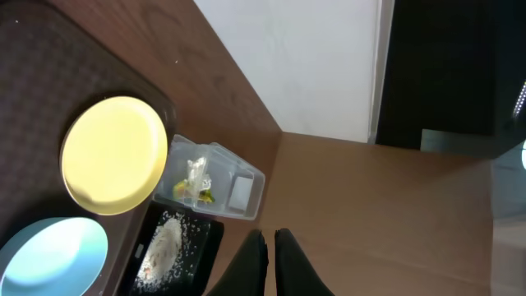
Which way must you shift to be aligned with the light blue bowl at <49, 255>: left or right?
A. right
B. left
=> B. left
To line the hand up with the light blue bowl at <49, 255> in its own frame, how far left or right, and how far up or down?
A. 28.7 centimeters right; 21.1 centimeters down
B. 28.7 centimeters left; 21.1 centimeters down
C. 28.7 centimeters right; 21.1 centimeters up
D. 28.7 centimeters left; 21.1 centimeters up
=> B. 28.7 centimeters left; 21.1 centimeters down
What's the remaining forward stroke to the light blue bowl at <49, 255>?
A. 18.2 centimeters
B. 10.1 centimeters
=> A. 18.2 centimeters
